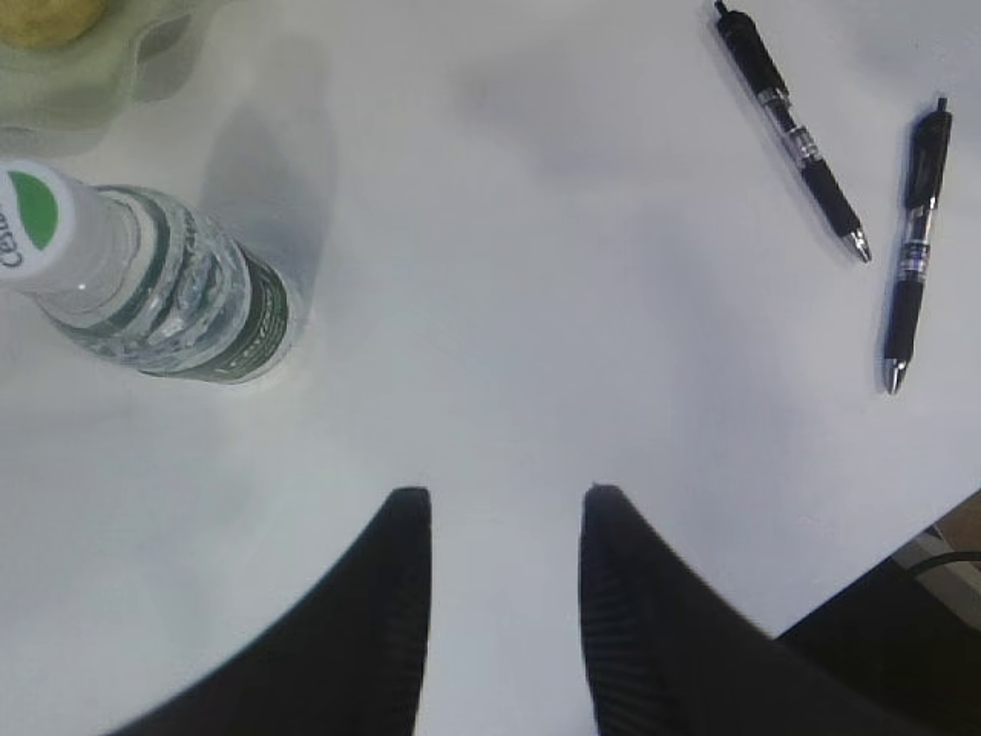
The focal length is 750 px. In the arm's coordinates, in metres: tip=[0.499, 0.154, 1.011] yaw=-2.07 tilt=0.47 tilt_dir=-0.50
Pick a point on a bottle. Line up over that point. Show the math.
Bottle: at (134, 275)
Going straight down, the gripper lands at: (496, 462)
Gap right in the picture ≈ -0.110 m
Gap up in the picture ≈ 0.061 m
Picture right, in the arm's axes = (cos(yaw), sin(yaw)) = (cos(-2.07), sin(-2.07)) = (-0.479, -0.878)
Picture up, in the arm's axes = (-sin(yaw), cos(yaw)) = (0.878, -0.479)
Move = gap right × picture right + gap up × picture up = -0.110 × (-0.479, -0.878) + 0.061 × (0.878, -0.479) = (0.106, 0.067) m
New position = tip + move = (0.499, 0.154) + (0.106, 0.067) = (0.605, 0.221) m
Distance to move = √(0.106² + 0.067²) = 0.125 m
Lined up to begin with (within 0.02 m)? 0.125 ≥ 0.02, so no
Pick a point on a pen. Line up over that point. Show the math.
Pen: at (931, 134)
Going straight down, the gripper lands at: (496, 462)
Gap right in the picture ≈ 0.209 m
Gap up in the picture ≈ 0.162 m
Picture right, in the arm's axes = (cos(yaw), sin(yaw)) = (cos(-2.07), sin(-2.07)) = (-0.479, -0.878)
Picture up, in the arm's axes = (-sin(yaw), cos(yaw)) = (0.878, -0.479)
Move = gap right × picture right + gap up × picture up = 0.209 × (-0.479, -0.878) + 0.162 × (0.878, -0.479) = (0.042, -0.261) m
New position = tip + move = (0.499, 0.154) + (0.042, -0.261) = (0.541, -0.107) m
Distance to move = √(0.042² + (-0.261)²) = 0.264 m
Lined up to begin with (within 0.02 m)? 0.264 ≥ 0.02, so no
